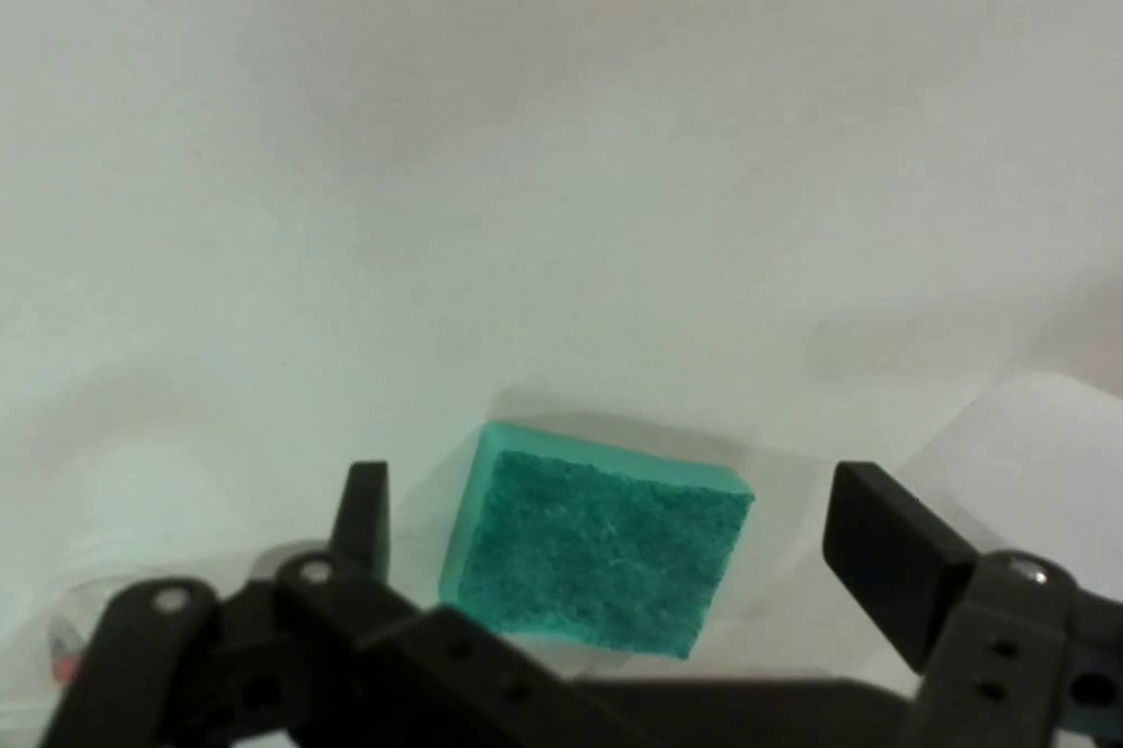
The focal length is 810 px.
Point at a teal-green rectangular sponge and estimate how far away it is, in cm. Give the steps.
Pixel: (596, 529)
Edge pixels: (456, 518), (723, 572)
Size in pixels = sqrt((723 - 456)**2 + (572 - 518)**2) = 272 px
Physical size ~ 8.0 cm
Depth = focal length * physical size / size in pixels = 810 * 8.0 / 272 = 23.8 cm
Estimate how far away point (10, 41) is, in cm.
17.9
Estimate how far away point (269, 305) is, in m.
0.21
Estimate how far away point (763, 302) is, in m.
0.23
